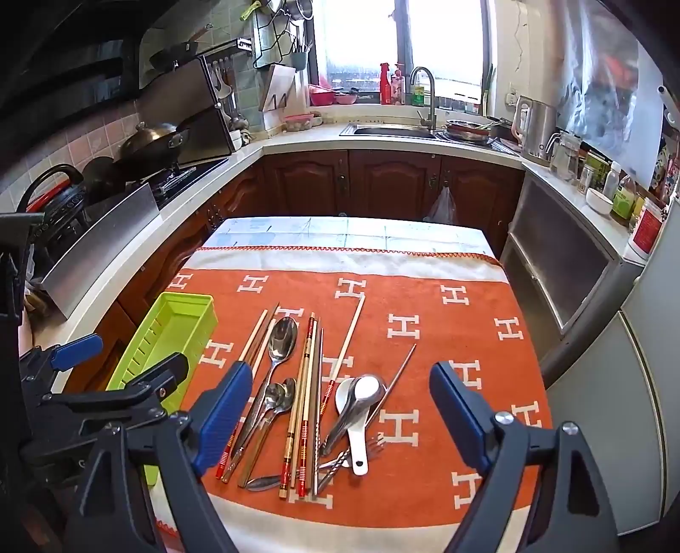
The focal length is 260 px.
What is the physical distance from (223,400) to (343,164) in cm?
101.3

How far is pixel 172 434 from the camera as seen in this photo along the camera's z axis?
2.42 inches

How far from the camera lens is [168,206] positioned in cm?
53.6

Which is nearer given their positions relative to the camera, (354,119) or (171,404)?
(171,404)

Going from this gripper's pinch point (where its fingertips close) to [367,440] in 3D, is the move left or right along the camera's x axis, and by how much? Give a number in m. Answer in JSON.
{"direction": "right", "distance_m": 0.029}

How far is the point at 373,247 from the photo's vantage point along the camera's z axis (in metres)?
0.51

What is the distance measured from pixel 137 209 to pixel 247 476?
569 mm

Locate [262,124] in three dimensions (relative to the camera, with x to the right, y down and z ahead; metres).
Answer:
(-0.366, -0.781, 0.985)

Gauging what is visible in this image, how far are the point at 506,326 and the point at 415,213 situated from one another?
79.6 centimetres

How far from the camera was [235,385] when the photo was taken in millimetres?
96

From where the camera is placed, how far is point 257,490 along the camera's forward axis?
0.21 m

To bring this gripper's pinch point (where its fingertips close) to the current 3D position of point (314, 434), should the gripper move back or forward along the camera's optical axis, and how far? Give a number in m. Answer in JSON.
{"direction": "forward", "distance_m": 0.123}

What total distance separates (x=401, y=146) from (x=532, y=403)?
3.023 feet

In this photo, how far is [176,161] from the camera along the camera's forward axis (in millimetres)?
675

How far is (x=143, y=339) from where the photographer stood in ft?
1.06

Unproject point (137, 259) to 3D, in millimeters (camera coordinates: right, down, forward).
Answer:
(-410, -68, 403)

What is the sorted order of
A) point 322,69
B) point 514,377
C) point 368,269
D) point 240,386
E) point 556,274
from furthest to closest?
point 322,69
point 556,274
point 368,269
point 514,377
point 240,386

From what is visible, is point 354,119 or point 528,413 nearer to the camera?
point 528,413

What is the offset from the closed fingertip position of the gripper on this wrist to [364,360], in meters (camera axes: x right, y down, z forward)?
(0.029, 0.051, 0.203)

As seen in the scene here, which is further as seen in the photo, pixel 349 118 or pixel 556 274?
pixel 349 118

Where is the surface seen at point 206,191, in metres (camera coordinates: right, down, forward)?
(-0.372, -0.281, 0.612)

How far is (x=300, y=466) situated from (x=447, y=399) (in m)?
0.20

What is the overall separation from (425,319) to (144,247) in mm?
551

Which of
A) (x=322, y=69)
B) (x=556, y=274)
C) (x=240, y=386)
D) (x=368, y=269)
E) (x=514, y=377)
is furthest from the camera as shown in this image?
(x=322, y=69)

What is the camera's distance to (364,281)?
43.8cm

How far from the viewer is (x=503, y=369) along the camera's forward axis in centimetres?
30.0

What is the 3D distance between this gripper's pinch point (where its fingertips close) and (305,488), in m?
0.18
